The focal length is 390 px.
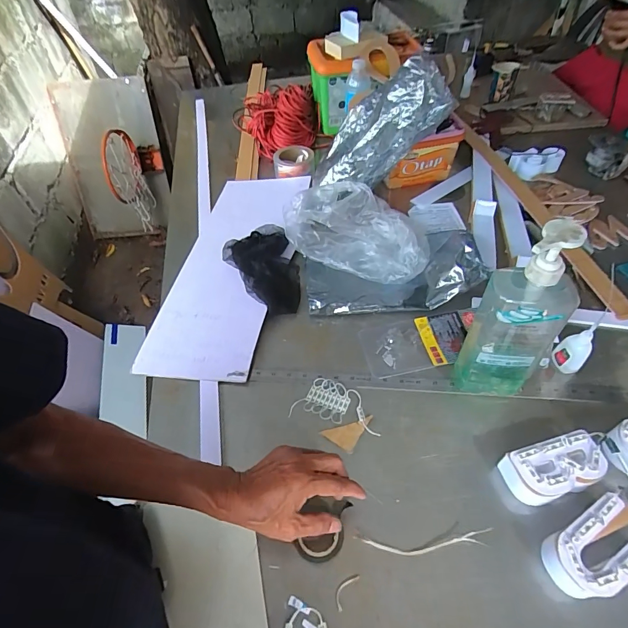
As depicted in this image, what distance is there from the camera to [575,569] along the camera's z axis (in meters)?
0.406

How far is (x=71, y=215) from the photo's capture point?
6.066 feet

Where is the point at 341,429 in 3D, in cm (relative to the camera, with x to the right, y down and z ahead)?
(4.0, 16.6, 55.8)

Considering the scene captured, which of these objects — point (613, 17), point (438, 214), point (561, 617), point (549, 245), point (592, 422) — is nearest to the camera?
point (549, 245)

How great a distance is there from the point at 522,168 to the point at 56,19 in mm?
2224

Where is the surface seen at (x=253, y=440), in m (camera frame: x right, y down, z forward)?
(-0.088, 0.184, 0.566)

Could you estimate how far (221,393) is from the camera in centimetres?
61.6

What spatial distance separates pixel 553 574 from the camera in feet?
1.453

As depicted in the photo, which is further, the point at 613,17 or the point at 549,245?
the point at 613,17

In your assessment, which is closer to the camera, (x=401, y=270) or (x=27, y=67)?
(x=401, y=270)

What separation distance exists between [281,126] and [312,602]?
1.039 m

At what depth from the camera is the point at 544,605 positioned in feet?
1.405

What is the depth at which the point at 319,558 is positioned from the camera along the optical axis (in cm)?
45.5

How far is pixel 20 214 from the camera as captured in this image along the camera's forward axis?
146.6 centimetres

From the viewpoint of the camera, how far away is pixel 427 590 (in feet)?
1.444

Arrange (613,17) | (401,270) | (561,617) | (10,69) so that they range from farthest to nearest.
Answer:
(10,69) → (613,17) → (401,270) → (561,617)

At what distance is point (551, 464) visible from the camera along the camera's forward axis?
0.480m

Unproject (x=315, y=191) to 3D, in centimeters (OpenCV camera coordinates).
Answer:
(0.3, -23.4, 74.5)

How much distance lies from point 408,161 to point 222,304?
0.541m

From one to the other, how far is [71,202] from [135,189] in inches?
15.33

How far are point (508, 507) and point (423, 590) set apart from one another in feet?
0.493

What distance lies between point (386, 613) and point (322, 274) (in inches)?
19.90

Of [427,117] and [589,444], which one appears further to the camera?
[427,117]
